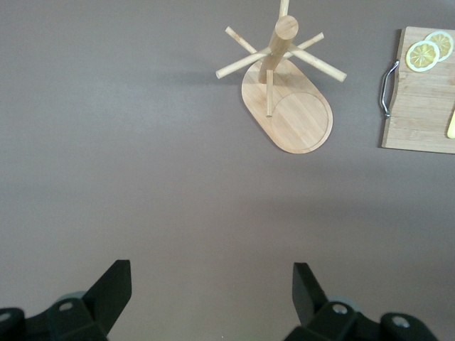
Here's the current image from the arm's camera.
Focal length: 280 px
[INFO] lateral move to align with the bamboo post located at 286,28: right 2.8 inches
[INFO] vertical aim offset for the bamboo post located at 286,28, gripper frame: up 8.1 inches
[INFO] the bamboo post located at 286,28 forward offset from the jaw tips along the approach axis: 5.8 inches
